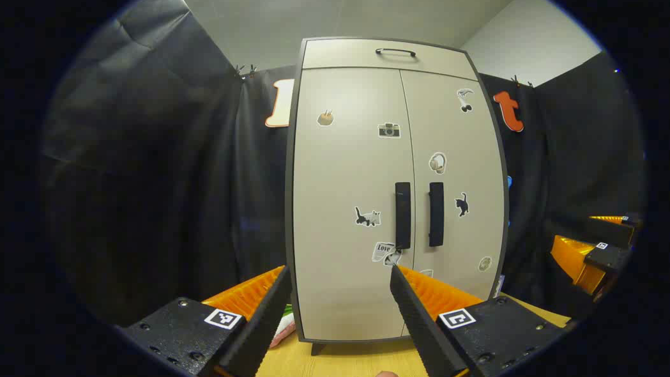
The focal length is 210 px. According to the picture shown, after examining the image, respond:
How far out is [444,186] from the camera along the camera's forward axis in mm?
383

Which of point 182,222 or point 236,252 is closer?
point 182,222

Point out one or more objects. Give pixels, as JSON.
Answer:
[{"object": "light wooden tabletop", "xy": [329, 373]}]

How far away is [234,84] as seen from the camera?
0.788 meters

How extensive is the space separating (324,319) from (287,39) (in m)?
2.260

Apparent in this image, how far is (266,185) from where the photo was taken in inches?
33.13

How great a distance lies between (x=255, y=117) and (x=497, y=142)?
951 mm

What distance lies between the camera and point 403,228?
0.354 meters

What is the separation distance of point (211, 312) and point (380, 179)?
0.371 metres

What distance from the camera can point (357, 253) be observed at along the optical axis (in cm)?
38.9

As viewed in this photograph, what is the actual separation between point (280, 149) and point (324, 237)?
1.902ft

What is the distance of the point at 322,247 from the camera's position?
393 millimetres

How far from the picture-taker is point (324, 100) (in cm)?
41.2

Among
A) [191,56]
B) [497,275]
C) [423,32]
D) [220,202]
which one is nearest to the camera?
[497,275]

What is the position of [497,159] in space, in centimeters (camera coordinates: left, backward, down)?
(-39.2, -37.6, -7.4)

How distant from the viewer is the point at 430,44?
42.2 cm

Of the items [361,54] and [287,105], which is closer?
[361,54]

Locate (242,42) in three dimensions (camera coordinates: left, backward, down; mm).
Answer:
(916, -1326, -1572)
